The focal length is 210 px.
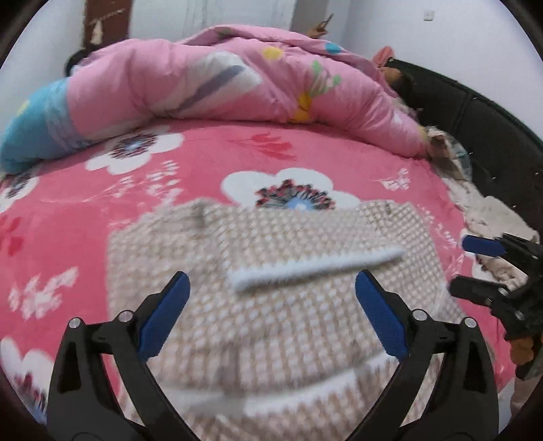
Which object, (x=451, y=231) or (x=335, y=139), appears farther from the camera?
(x=335, y=139)

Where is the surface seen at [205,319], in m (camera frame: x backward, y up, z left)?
(-0.163, -0.092, 0.060)

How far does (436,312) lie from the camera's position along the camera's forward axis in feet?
0.618

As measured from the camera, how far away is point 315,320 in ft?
0.553

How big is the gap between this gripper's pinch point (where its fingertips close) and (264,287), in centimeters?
6.8

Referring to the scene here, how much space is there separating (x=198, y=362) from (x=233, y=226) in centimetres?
14.7

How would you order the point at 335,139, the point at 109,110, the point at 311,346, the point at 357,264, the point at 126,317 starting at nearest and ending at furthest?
the point at 126,317
the point at 311,346
the point at 357,264
the point at 109,110
the point at 335,139

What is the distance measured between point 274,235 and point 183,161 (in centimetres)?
26.9

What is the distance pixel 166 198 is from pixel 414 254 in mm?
379

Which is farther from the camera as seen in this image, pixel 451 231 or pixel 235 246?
pixel 451 231

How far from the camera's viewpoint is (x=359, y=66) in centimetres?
51.8

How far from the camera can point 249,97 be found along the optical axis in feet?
1.554

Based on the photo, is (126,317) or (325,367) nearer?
(126,317)

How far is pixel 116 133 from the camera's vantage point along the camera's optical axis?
1.388 ft

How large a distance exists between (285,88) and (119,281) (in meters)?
0.555

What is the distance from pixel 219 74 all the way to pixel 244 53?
0.360 feet

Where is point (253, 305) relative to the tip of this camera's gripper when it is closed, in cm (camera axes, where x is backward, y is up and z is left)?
(-4.7, -4.7, 1.8)

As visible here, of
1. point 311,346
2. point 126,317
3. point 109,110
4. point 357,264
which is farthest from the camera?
point 109,110

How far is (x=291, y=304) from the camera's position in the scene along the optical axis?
18.0 cm

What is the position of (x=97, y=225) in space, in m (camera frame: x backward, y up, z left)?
(-0.230, -0.014, 0.263)

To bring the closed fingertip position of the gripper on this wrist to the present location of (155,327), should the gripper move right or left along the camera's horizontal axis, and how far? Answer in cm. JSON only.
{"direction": "left", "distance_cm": 4.8}

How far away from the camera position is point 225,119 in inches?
20.77

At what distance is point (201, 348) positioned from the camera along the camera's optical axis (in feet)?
0.469

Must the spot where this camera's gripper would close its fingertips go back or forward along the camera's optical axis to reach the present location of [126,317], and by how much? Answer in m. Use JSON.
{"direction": "back", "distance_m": 0.069}

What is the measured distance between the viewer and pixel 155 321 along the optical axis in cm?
6.8

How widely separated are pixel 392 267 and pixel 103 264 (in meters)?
0.363

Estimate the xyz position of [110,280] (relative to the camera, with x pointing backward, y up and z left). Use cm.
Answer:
(-15.8, -6.6, 16.6)
